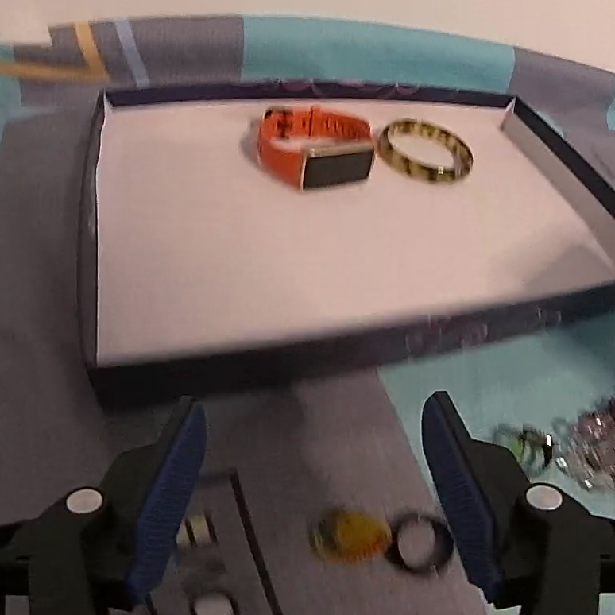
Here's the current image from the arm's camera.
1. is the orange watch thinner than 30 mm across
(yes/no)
no
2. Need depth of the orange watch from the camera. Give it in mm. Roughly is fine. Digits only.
248
